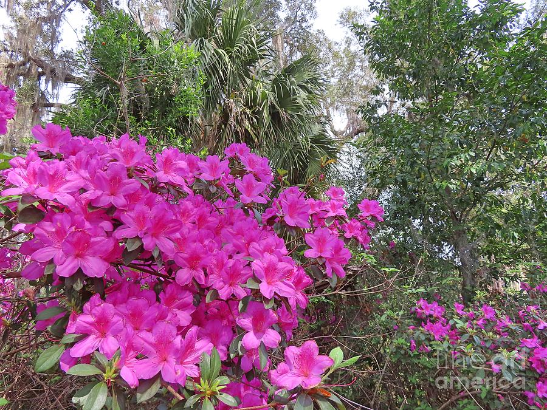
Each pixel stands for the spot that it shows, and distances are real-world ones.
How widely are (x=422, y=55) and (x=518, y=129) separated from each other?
3.79ft

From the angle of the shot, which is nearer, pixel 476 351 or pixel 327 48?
pixel 476 351

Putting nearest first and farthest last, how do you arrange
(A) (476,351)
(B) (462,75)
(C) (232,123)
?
(A) (476,351) < (B) (462,75) < (C) (232,123)

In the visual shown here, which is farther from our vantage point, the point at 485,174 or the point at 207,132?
the point at 207,132

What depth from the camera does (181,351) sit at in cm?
58

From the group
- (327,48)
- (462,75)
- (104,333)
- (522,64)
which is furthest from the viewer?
(327,48)

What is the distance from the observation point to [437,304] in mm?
2117

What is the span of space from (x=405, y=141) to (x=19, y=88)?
8399mm

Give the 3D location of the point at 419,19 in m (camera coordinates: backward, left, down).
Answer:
(-2.96, -1.37, -1.75)

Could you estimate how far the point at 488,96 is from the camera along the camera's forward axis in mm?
2730

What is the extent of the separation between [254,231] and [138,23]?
474cm

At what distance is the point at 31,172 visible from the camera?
0.64 meters

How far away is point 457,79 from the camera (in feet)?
9.86

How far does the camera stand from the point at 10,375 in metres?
1.36

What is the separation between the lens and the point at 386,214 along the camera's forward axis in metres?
2.91

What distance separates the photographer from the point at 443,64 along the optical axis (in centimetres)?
298

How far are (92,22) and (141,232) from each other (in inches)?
156

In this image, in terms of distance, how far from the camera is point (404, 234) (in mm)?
2898

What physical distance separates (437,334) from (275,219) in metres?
1.36

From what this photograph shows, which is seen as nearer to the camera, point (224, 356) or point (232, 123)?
point (224, 356)

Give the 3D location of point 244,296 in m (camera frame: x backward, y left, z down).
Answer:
(-0.70, 0.07, 0.20)

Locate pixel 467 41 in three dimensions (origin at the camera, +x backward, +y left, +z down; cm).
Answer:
(-295, -181, -153)

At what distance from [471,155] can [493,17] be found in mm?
1295
